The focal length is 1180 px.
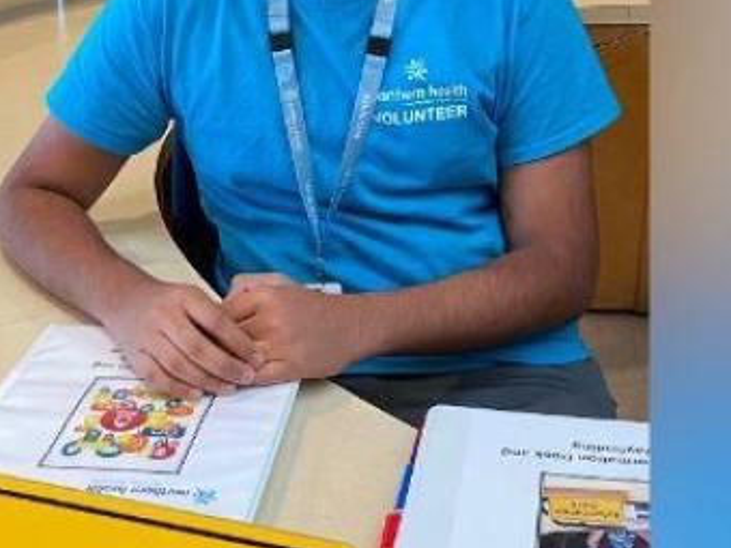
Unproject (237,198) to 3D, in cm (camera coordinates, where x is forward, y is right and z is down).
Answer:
(135, -15, -9)

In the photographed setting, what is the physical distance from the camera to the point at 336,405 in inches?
38.6

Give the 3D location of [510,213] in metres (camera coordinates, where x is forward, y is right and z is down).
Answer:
(1.37, 0.16, -0.07)

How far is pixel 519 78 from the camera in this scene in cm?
131

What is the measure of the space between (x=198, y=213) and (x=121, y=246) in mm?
241

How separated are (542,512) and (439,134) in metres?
0.56

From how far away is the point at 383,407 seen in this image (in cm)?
126

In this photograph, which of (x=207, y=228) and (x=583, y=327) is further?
(x=583, y=327)

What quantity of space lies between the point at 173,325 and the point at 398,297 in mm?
242

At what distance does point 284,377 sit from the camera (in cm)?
99

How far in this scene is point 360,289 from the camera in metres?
1.34

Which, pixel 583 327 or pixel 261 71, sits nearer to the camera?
pixel 261 71

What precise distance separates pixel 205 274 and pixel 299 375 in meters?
0.60

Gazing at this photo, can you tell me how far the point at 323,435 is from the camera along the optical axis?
0.93 m

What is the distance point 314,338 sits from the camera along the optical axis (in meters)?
1.00

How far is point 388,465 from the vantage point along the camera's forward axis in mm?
893

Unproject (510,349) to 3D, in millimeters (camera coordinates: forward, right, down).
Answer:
(1297, 152, 78)

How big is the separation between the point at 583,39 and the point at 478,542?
2.41 feet

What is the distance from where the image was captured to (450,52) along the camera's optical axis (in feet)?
4.18

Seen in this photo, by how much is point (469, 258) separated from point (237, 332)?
1.42ft

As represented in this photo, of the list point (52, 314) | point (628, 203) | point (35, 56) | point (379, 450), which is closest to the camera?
point (379, 450)

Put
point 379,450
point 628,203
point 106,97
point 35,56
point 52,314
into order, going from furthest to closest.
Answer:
point 628,203 > point 35,56 > point 106,97 > point 52,314 > point 379,450

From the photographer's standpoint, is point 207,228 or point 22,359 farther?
point 207,228
